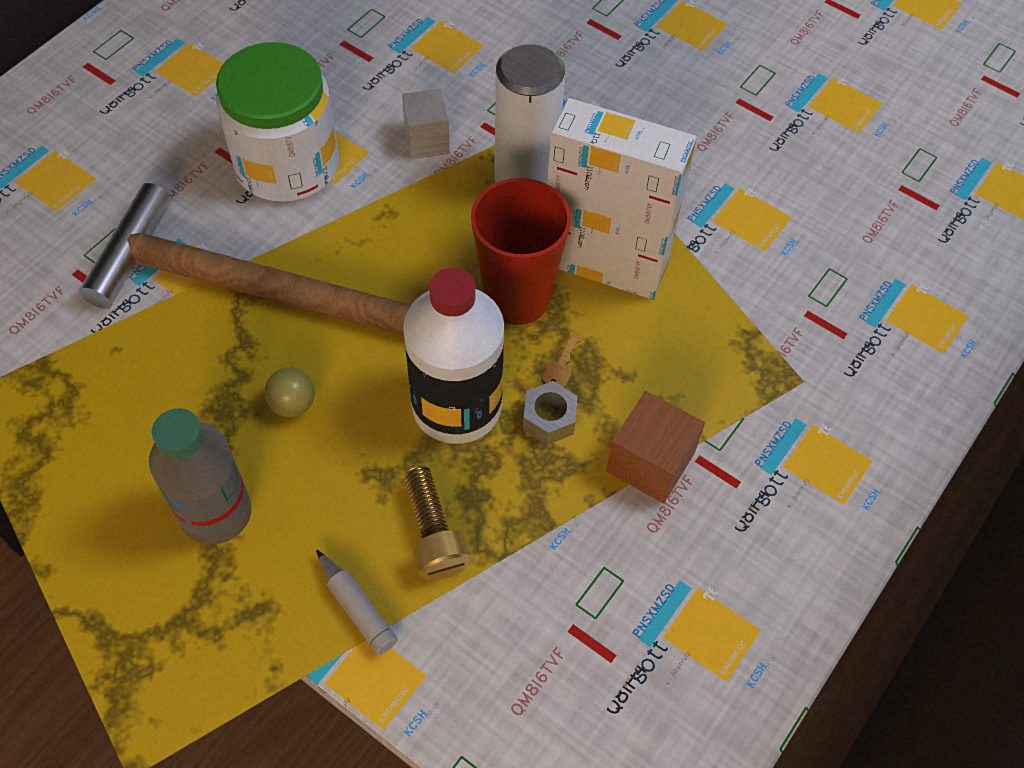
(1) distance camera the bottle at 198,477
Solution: Close to 75.8 centimetres.
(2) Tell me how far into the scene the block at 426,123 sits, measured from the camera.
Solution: That's 98.6 centimetres.
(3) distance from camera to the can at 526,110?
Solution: About 89.9 centimetres from the camera.
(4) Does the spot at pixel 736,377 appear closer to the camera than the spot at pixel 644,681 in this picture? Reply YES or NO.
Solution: NO
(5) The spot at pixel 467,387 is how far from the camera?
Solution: Close to 81.1 centimetres.
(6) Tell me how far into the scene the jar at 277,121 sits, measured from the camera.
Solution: 91.0 centimetres.
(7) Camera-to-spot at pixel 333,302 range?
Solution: The camera is 91.5 centimetres from the spot at pixel 333,302.
